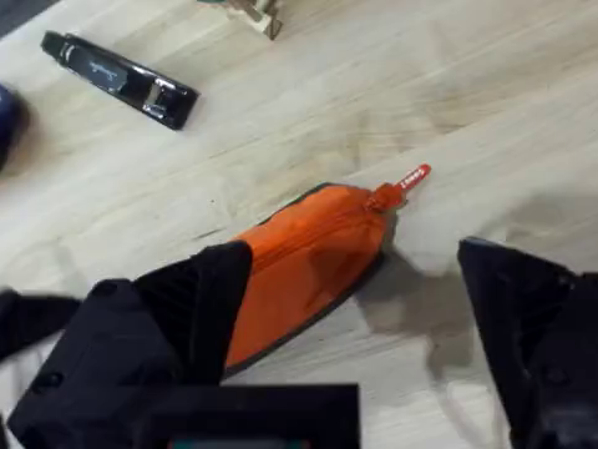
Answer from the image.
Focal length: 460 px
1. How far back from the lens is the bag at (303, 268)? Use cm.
Around 29.5cm.
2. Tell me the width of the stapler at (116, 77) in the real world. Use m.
About 0.034m, judging by the image.
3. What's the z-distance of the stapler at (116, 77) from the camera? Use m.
I'd estimate 0.374m.
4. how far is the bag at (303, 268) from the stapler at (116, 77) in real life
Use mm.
Approximately 233mm.
